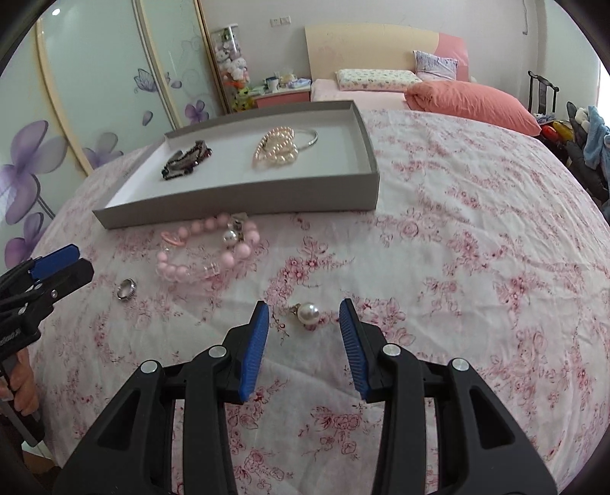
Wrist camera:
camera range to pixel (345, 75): 140.8 cm
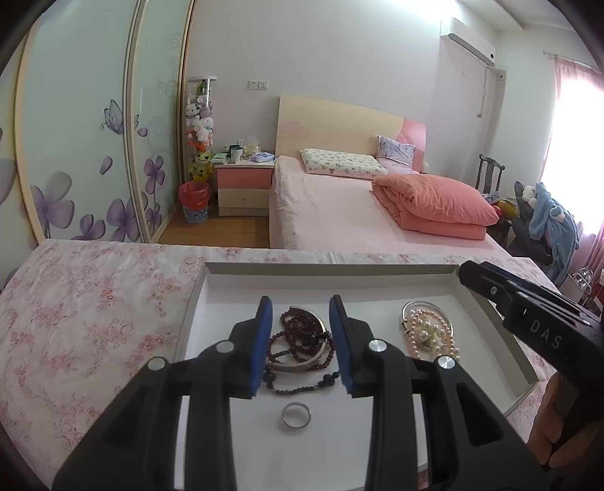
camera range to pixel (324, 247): 90.0 cm
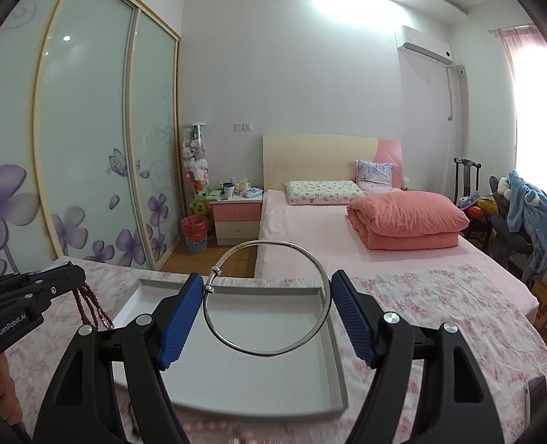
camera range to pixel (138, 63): 111.7 cm
